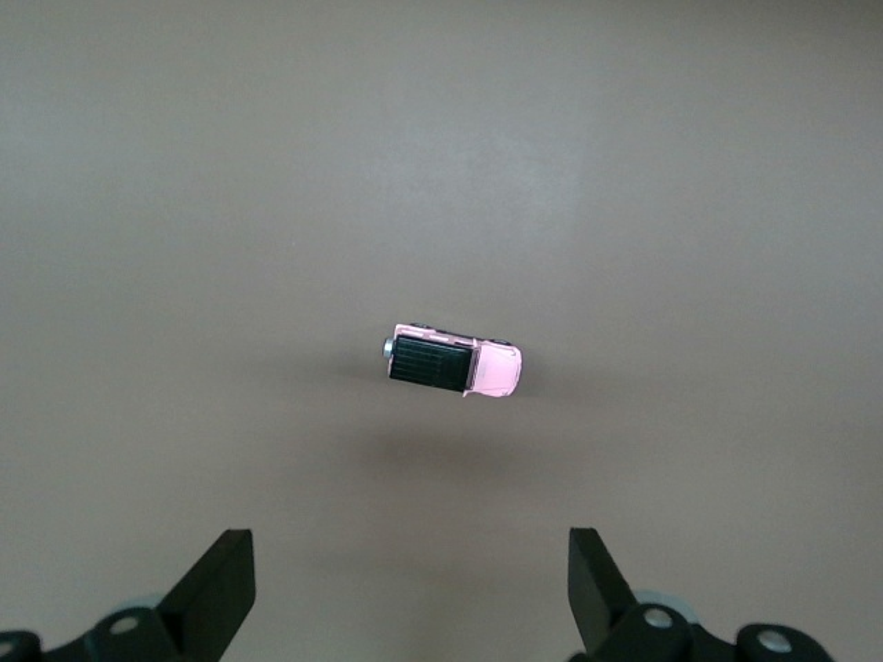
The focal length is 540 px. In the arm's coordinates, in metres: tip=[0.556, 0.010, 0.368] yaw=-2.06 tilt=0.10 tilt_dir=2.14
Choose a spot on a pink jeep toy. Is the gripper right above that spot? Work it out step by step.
Pink jeep toy: pixel (431, 357)
Spot straight below the gripper: (450, 347)
Gap right in the image ≈ -0.017 m
Gap up in the image ≈ -0.008 m
Image right, in the arm's axes = (cos(yaw), sin(yaw)) = (cos(-2.06), sin(-2.06)) = (-0.470, -0.883)
Image up, in the arm's axes = (-sin(yaw), cos(yaw)) = (0.883, -0.470)
Move = gap right × image right + gap up × image up = -0.017 × (-0.470, -0.883) + (-0.008) × (0.883, -0.470) = (0.001, 0.019) m
New position = tip + move = (0.556, 0.010) + (0.001, 0.019) = (0.557, 0.029) m
Length of the move = √(0.001² + 0.019²) = 0.019 m
Lined up (within 0.02 m)? 0.019 < 0.02, so yes
